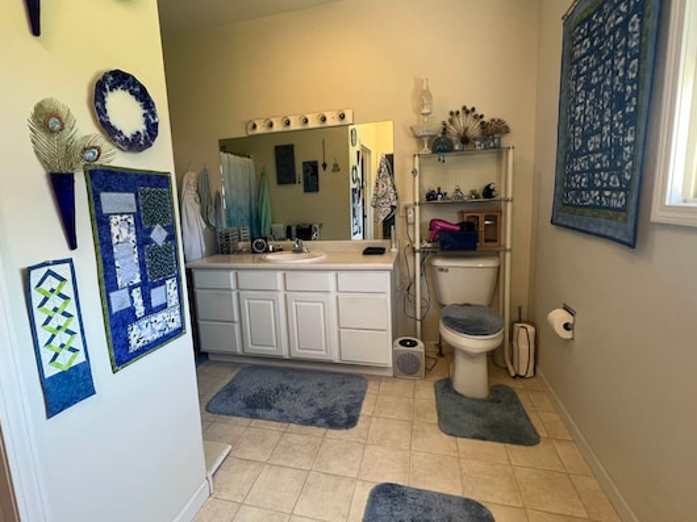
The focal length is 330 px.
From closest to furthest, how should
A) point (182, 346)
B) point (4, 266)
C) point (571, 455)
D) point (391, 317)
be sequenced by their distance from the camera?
point (4, 266), point (182, 346), point (571, 455), point (391, 317)

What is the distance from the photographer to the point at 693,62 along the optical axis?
3.36ft

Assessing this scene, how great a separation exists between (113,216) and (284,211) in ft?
6.11

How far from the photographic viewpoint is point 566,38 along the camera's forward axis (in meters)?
1.78

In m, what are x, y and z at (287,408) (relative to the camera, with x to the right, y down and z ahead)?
(-0.39, 0.92, 2.13)

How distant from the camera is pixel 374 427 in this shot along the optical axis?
6.39ft

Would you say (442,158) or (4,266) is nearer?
(4,266)

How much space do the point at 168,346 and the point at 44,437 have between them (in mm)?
448

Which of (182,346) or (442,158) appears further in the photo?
(442,158)

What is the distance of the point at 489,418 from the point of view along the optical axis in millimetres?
1989

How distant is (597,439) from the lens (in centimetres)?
160

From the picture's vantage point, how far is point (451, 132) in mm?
2459

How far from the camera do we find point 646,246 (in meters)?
1.22

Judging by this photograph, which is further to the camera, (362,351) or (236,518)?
(362,351)

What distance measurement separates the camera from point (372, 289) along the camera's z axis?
7.47 ft

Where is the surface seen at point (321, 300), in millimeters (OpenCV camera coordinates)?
(-199, 273, 2369)

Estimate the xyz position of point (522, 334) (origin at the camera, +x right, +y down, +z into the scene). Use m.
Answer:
(1.19, 0.50, 2.38)

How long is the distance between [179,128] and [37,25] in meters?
2.34

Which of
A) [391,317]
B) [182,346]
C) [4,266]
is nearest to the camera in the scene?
[4,266]

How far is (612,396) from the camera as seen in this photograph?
4.86 ft

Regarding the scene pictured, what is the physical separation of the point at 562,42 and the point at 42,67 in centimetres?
235

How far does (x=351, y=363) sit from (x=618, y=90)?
82.0 inches

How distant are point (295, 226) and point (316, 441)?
5.42 feet
